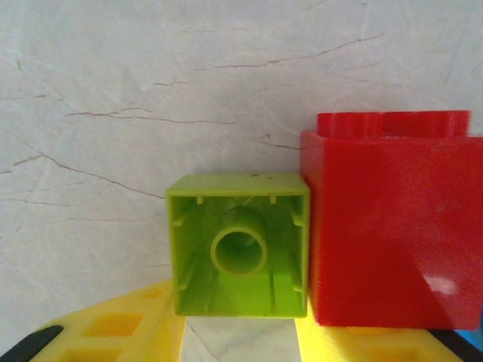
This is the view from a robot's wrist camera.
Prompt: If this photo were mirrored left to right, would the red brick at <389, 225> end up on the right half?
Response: no

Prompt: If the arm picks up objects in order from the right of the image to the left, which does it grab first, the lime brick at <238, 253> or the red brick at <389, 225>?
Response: the red brick

